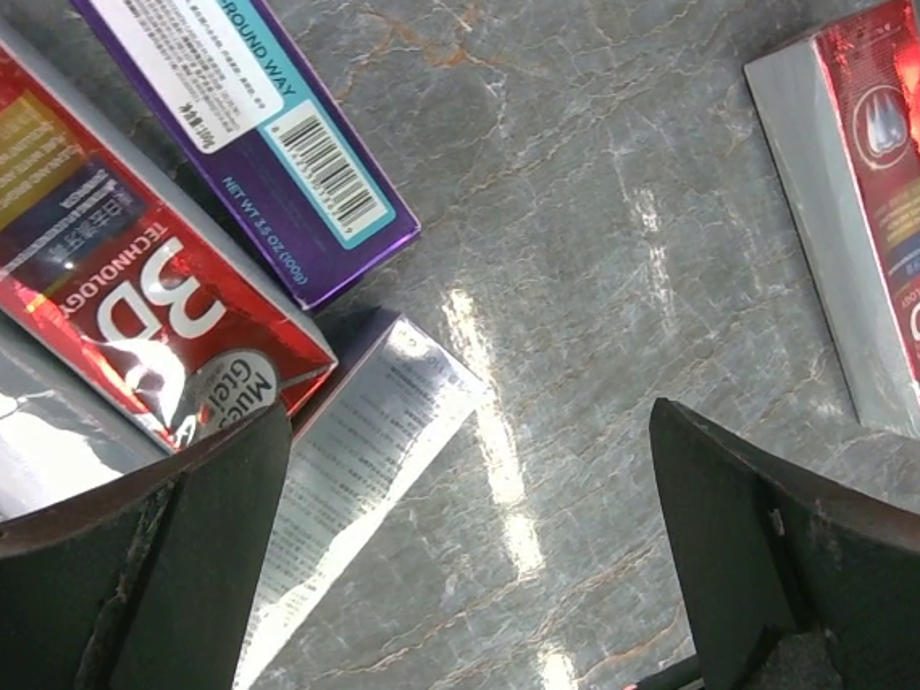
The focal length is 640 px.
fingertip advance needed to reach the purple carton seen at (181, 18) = 11.2 cm
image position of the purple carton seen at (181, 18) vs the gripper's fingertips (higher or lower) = higher
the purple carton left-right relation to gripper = left
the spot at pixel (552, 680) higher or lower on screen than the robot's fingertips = lower
